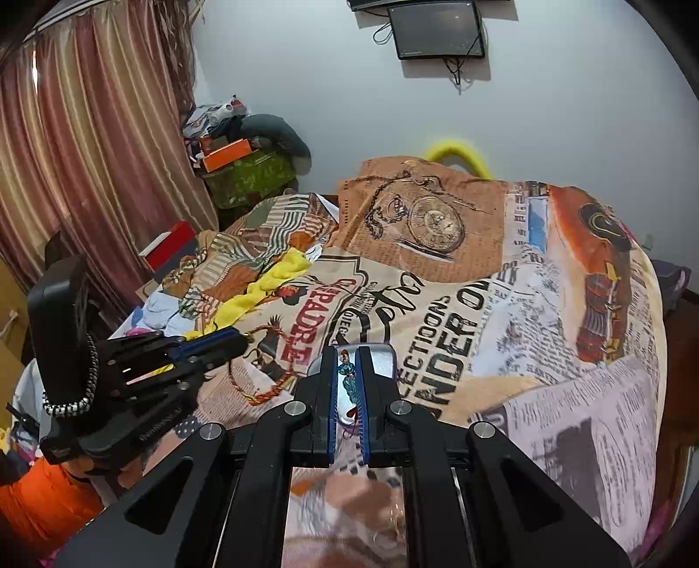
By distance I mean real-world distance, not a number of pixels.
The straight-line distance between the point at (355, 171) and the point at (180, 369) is 156.4 cm.
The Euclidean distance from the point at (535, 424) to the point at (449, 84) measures 130.6 cm.
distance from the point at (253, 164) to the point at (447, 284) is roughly 138.2 cm
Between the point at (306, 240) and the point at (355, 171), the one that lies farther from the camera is the point at (355, 171).
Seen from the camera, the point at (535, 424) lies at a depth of 17.8 cm.
